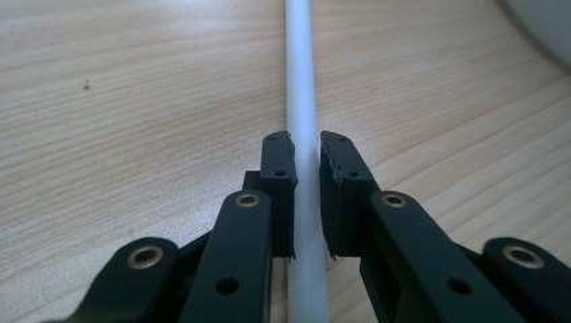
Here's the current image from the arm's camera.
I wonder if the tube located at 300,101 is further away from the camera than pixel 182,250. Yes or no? Yes.
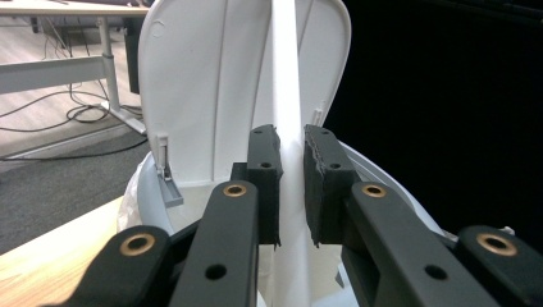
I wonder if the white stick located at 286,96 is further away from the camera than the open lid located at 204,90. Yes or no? No.
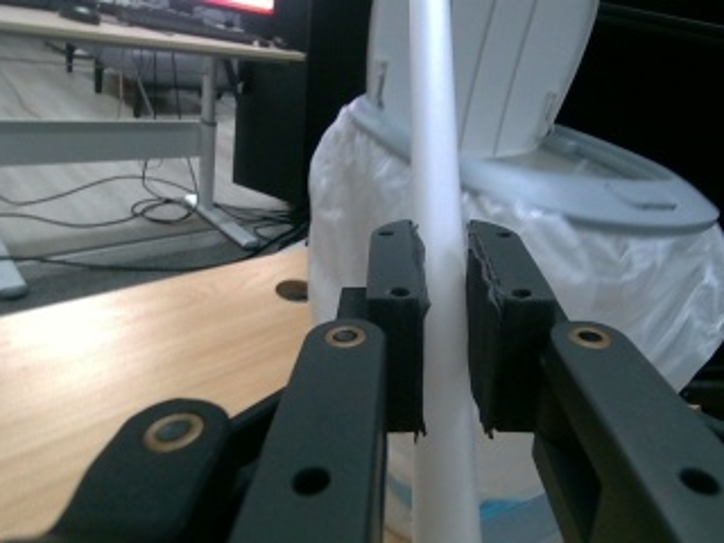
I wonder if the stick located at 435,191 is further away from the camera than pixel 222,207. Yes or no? No.
